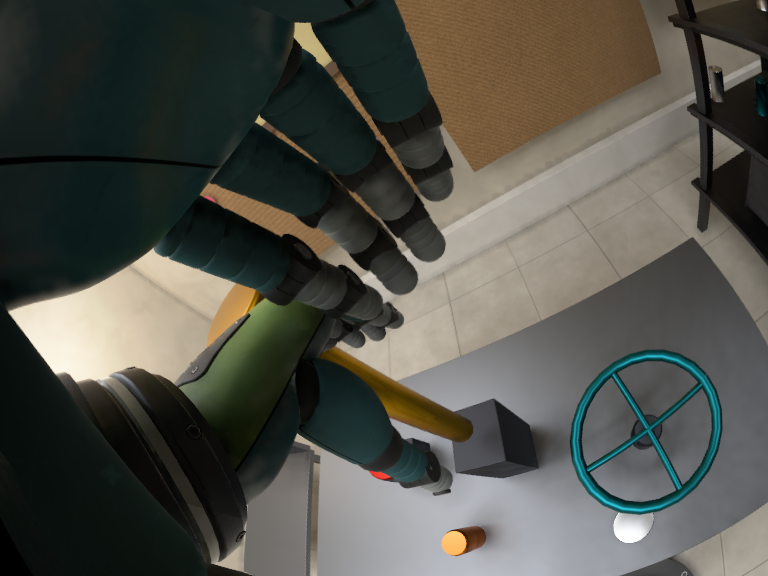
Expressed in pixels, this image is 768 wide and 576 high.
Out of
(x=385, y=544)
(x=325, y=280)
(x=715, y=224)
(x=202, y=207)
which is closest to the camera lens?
(x=202, y=207)

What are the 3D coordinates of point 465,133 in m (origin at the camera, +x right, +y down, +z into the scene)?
(0.411, -0.779, 1.408)

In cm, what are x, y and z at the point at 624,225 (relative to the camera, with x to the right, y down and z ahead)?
(139.5, -36.3, 141.4)

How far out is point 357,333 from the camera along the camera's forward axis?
224 mm

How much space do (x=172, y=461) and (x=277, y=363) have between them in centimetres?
4.4

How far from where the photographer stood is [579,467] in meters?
0.35

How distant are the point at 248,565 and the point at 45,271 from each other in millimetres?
2150

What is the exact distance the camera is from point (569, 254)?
5.223ft

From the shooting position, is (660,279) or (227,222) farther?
(660,279)

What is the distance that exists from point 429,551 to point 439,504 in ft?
0.39

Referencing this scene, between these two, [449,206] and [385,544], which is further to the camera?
[449,206]

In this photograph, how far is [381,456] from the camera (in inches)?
4.30

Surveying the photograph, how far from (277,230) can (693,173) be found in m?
2.69

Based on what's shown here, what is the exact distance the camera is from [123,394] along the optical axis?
0.05 m

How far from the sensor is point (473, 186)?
1.83 metres

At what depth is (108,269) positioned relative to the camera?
3.6 cm

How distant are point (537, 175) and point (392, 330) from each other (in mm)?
1453

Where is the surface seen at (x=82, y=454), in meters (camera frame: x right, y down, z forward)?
(-0.023, 0.013, 0.013)

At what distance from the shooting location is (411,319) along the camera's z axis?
84.51 inches

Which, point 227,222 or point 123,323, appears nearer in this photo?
point 227,222

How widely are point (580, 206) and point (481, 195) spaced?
67.2cm

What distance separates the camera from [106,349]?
5.667 ft

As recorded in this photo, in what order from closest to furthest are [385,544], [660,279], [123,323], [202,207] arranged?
1. [202,207]
2. [660,279]
3. [385,544]
4. [123,323]
